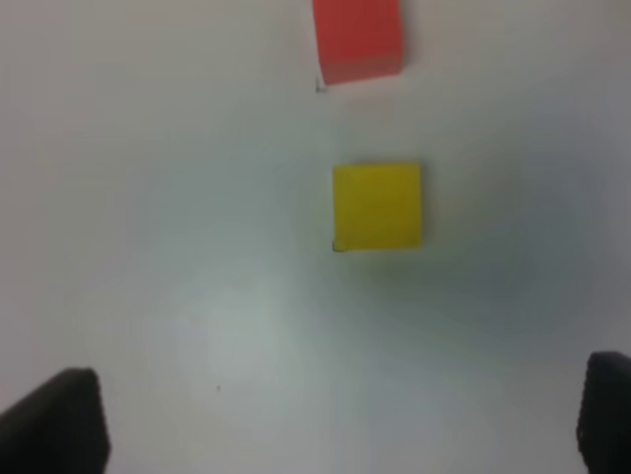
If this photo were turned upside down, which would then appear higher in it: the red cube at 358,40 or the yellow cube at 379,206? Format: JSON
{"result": "the yellow cube"}
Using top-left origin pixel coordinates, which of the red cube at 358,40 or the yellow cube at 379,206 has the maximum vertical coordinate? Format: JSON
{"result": "the yellow cube"}
